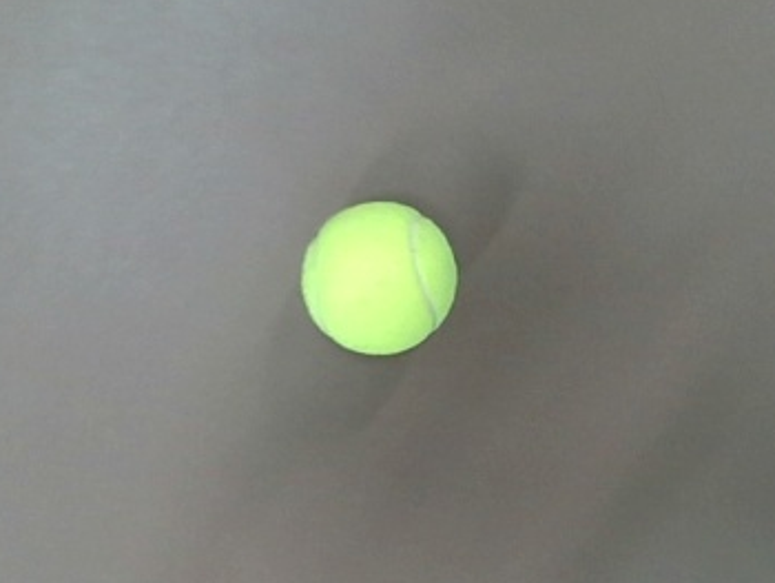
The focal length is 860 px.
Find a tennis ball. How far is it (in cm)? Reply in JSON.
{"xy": [377, 267], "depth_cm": 33.7}
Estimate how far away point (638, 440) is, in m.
0.41
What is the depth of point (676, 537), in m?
0.42
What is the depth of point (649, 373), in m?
0.40
